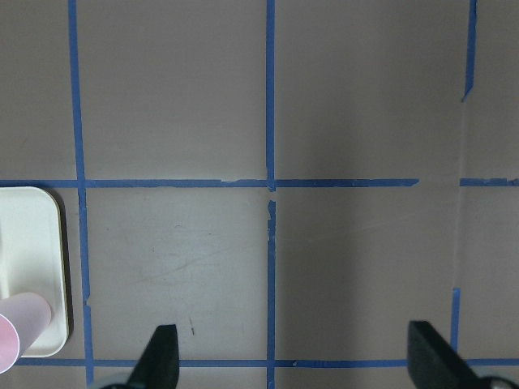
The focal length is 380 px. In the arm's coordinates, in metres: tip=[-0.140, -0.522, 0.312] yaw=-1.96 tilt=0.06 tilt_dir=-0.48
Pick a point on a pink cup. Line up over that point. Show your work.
Pink cup: pixel (24, 311)
Where the gripper would land: (272, 226)
Error right in the image ≈ -0.293 m
Error up in the image ≈ -0.087 m
Image right, in the arm's axes = (cos(yaw), sin(yaw)) = (cos(-1.96), sin(-1.96)) = (-0.379, -0.925)
Image up, in the arm's axes = (-sin(yaw), cos(yaw)) = (0.925, -0.379)
Move = error right · image right + error up · image up = -0.293 · (-0.379, -0.925) + (-0.087) · (0.925, -0.379) = (0.031, 0.304) m
Target = tip + move = (-0.140, -0.522) + (0.031, 0.304) = (-0.109, -0.218) m
Length of the move = √(0.031² + 0.304²) = 0.306 m
Lined up to begin with (within 0.02 m)? 0.306 ≥ 0.02, so no
